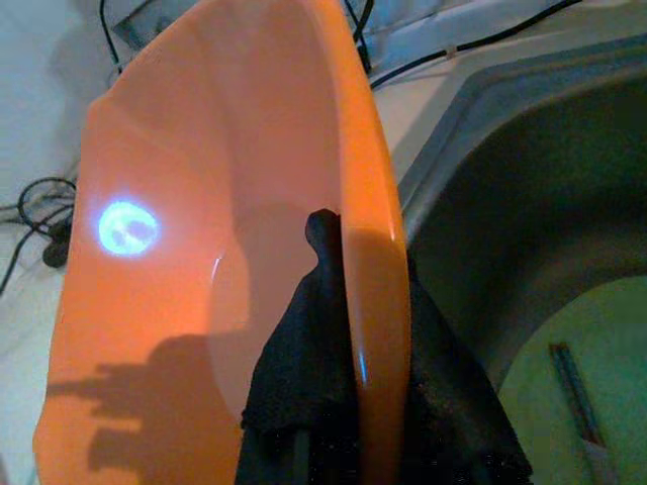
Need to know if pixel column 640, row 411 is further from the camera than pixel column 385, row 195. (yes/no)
Yes
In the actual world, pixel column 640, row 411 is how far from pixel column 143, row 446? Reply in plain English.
The 3D distance between pixel column 640, row 411 and pixel column 143, row 446 comes to 32.0 centimetres.
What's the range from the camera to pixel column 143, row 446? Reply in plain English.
Measured from the camera, pixel column 143, row 446 is 18.1 centimetres away.
